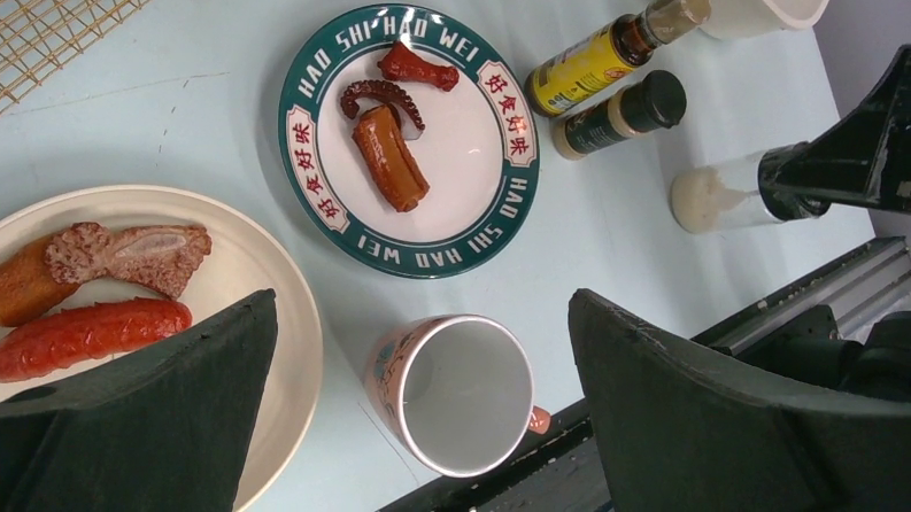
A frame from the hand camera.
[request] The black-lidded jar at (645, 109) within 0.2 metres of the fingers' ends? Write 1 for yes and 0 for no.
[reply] 0
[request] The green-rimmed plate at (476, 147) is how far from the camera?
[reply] Approximately 0.388 metres.
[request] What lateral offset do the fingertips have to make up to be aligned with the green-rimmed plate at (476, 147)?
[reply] Right 0.040 metres.
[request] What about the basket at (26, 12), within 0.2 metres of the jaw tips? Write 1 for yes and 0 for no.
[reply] 0
